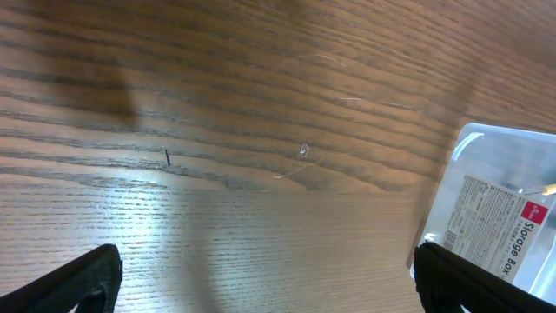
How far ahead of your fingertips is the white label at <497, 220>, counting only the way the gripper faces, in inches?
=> 3.8 inches
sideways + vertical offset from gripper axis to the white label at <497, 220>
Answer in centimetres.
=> 16.4 centimetres right; 6.2 centimetres down
